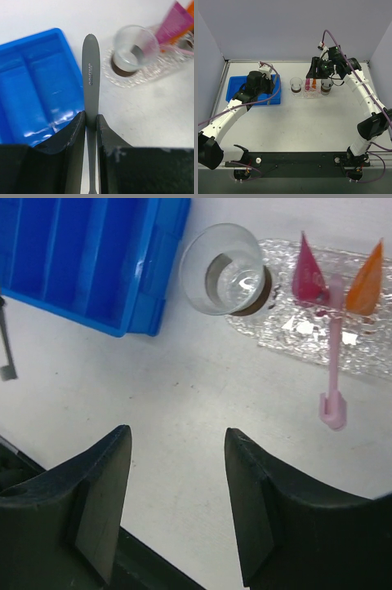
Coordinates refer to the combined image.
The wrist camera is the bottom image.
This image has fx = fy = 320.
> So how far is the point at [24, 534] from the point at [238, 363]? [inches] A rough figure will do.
approximately 15 inches
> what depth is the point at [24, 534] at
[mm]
approximately 50 millimeters
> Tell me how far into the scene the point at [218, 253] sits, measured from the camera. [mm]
approximately 333 millimeters
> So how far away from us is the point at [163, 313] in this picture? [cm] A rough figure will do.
approximately 45 centimeters
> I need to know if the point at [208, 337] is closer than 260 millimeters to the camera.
no
